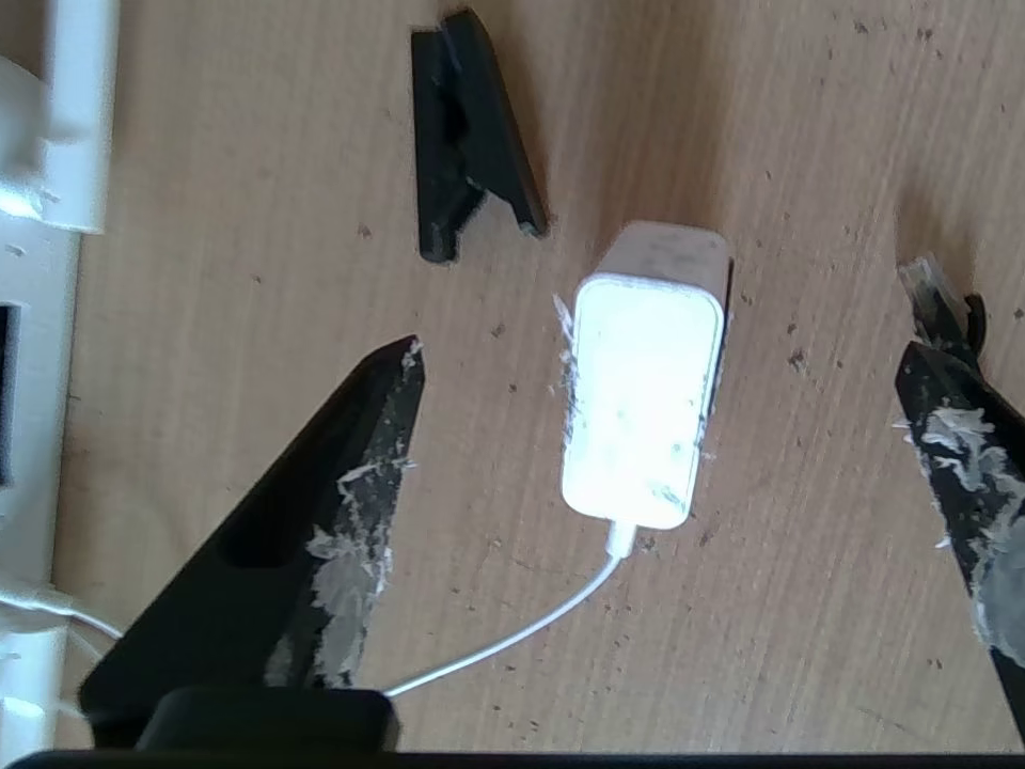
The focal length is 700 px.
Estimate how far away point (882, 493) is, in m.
0.191
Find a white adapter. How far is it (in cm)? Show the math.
Location: (651, 297)
Opposite edges: (575, 367), (715, 382)
Apparent size = √((715 − 575)² + (382 − 367)²) = 141 px
True size ≈ 2.7 cm
Depth = focal length × true size ÷ apparent size = 700 × 2.7 ÷ 141 = 13.4 cm
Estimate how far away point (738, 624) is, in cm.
20.3
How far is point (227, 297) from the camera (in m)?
0.206
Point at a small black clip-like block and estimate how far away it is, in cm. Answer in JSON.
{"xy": [471, 156], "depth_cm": 17.0}
